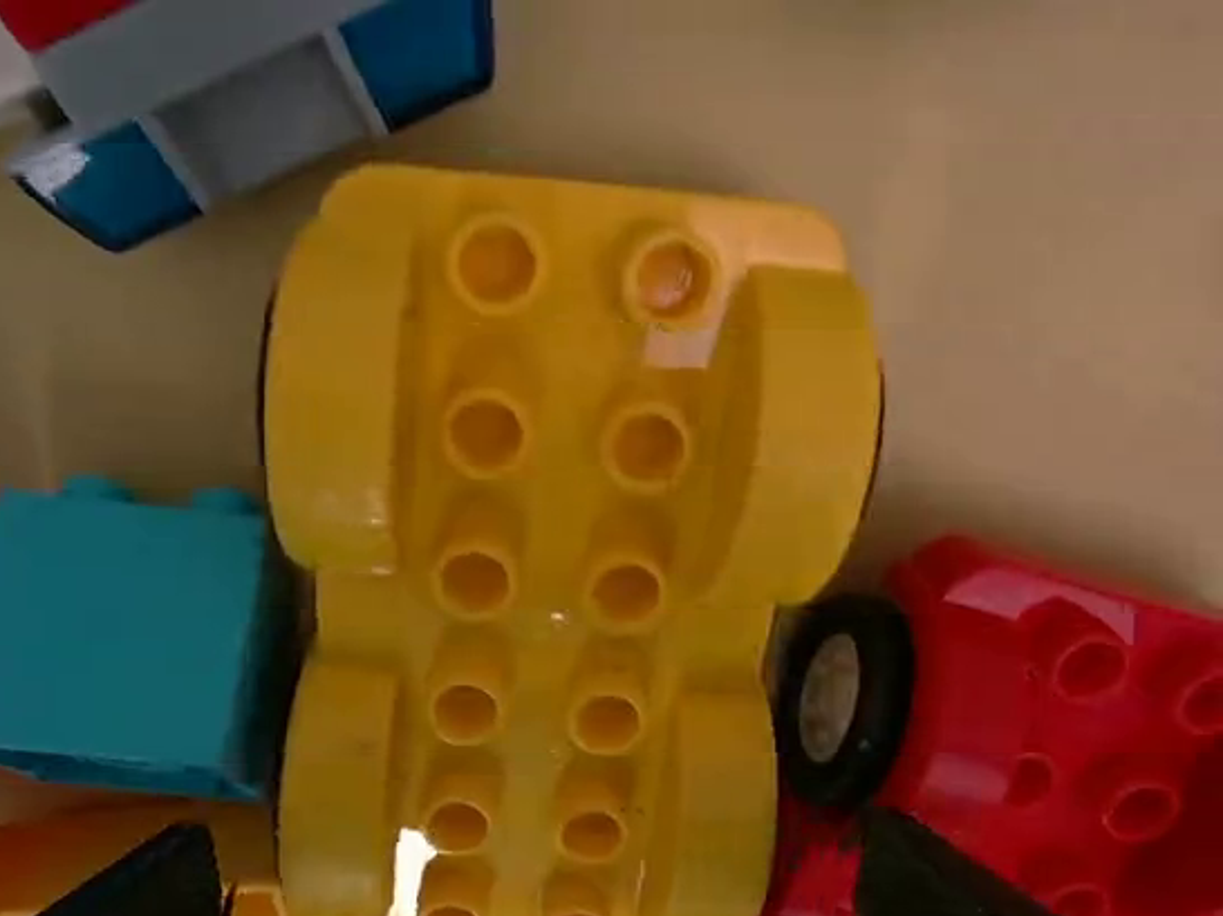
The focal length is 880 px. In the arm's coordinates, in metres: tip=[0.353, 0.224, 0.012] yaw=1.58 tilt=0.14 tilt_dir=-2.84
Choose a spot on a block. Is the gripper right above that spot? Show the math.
Block: pixel (124, 648)
Going straight down, the gripper lands at: (541, 813)
Error right in the image ≈ -0.046 m
Error up in the image ≈ 0.023 m
Image right, in the arm's axes = (cos(yaw), sin(yaw)) = (cos(1.58), sin(1.58)) = (-0.009, 1.000)
Image up, in the arm's axes = (-sin(yaw), cos(yaw)) = (-1.000, -0.009)
Move = error right · image right + error up · image up = -0.046 · (-0.009, 1.000) + 0.023 · (-1.000, -0.009) = (-0.023, -0.046) m
Goal = tip + move = (0.353, 0.224) + (-0.023, -0.046) = (0.330, 0.178) m
Length of the move = √((-0.023)² + (-0.046)²) = 0.051 m
Lined up (within 0.02 m)? 0.051 ≥ 0.02, so no
